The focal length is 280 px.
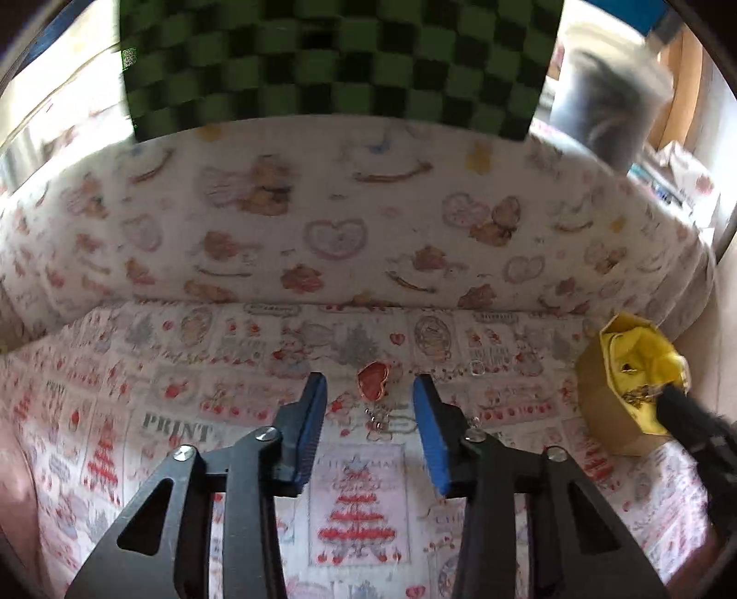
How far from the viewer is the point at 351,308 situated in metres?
0.206

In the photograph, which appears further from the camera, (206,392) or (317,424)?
(206,392)

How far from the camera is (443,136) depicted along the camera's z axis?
0.364 ft

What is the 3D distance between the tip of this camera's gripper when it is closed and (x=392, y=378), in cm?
4.9

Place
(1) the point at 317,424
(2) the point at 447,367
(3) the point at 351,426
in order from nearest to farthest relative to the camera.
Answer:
(1) the point at 317,424 < (3) the point at 351,426 < (2) the point at 447,367

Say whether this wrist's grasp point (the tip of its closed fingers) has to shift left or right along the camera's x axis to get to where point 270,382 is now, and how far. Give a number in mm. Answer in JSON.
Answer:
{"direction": "left", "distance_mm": 59}

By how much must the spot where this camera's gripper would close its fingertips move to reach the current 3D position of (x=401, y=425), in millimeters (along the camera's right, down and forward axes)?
(21, 35, 26)

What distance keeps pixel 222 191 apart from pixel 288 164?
0.040m

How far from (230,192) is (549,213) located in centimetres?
18.6

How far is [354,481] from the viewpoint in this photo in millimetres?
132

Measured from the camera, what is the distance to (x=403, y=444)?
0.149 metres

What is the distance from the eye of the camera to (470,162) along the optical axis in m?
0.122

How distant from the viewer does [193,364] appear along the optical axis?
16.1cm

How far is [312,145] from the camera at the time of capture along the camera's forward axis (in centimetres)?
11.4

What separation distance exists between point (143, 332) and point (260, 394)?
0.387 feet

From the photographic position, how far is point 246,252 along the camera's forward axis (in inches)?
6.36

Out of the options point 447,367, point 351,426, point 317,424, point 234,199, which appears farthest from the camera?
point 447,367

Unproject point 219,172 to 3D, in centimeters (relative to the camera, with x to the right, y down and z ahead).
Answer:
(-7.4, -6.8, 11.7)

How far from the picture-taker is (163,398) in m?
0.142

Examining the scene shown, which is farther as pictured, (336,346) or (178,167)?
(336,346)

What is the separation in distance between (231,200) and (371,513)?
0.183 metres

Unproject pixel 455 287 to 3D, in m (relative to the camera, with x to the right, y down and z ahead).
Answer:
(0.064, -0.014, 0.197)

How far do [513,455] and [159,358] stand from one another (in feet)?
0.701

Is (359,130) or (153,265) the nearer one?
(359,130)

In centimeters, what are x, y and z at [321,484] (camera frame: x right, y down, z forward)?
(-2.4, 9.4, 12.9)

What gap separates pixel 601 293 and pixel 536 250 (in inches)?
4.87

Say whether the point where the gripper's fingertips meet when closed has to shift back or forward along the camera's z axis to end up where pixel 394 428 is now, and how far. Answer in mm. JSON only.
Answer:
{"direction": "forward", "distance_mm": 24}
